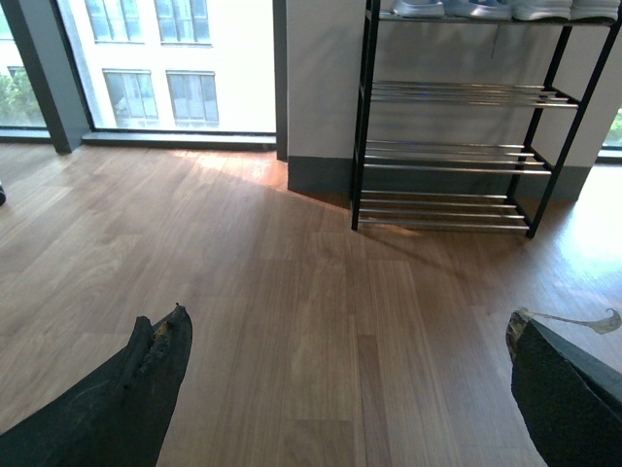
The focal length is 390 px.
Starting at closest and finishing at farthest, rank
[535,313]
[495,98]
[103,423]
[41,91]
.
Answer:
[103,423] → [535,313] → [495,98] → [41,91]

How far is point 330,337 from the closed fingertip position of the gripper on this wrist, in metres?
0.668

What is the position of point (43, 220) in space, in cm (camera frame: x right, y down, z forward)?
(-78.8, -5.6, 113.3)

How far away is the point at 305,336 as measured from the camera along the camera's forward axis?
750mm

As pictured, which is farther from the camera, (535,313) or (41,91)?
(41,91)

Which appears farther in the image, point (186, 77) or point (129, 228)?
point (186, 77)

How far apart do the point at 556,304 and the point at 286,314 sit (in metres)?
0.575

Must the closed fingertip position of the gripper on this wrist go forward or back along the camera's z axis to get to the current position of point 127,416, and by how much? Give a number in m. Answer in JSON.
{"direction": "back", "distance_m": 0.031}

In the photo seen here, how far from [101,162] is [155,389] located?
5.546ft

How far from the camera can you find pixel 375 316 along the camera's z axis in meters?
0.795

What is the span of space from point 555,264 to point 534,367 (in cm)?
101.6

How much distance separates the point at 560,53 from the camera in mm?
1000

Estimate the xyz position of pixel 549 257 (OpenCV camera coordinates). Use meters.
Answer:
(0.598, 0.045, 0.964)

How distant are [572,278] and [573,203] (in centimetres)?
43.9

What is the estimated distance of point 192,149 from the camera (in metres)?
1.663

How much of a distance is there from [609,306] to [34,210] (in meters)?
1.551

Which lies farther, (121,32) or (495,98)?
(121,32)

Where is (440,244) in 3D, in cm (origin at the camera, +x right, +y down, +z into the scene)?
(34.2, 1.4, 102.0)

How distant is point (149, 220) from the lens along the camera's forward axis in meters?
1.131

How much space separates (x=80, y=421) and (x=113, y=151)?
1818 mm

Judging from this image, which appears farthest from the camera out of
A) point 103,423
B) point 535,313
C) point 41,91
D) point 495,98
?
point 41,91

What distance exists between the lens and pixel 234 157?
62.35 inches

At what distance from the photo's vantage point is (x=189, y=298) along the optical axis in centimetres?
83.8

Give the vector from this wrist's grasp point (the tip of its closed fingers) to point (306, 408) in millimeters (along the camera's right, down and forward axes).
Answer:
(-15, 254, 530)

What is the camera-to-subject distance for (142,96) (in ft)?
5.493

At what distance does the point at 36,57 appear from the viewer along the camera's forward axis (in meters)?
1.428

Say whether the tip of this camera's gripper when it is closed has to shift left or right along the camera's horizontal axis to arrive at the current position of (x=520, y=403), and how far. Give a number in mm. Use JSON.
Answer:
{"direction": "right", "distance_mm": 41}
